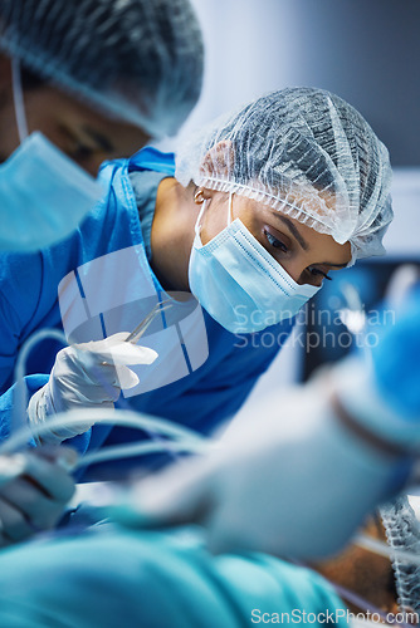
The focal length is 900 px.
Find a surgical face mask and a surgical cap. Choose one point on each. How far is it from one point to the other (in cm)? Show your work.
Surgical face mask: at (242, 280), depth: about 109.5 cm
Surgical cap: at (299, 163), depth: about 105.1 cm
Offset in the image plane: about 15.1 cm
Depth offset = 109.5 - 105.1 = 4.4 cm
Total distance = sqrt(offset in the image plane^2 + depth offset^2) = sqrt(15.1^2 + 4.4^2) = 15.7 cm
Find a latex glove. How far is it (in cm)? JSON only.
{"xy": [272, 481], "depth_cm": 63.6}
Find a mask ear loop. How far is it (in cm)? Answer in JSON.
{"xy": [19, 99], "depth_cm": 78.2}
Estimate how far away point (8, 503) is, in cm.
74.4
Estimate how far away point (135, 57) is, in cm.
76.6
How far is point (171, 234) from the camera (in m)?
1.18
